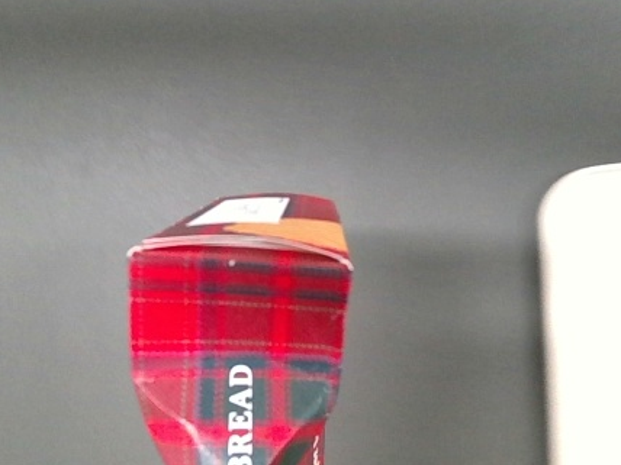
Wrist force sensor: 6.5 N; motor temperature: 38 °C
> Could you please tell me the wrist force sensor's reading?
The wrist force sensor reads 6.5 N.
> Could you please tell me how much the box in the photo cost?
I'm sorry, but the photo doesn't show what the box cost.
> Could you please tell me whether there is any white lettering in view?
Yes, there is.
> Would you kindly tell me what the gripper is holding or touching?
No gripper fingers are visible in the photo, so I can't see it holding or touching anything.
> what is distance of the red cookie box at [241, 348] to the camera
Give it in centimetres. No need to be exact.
10 cm.
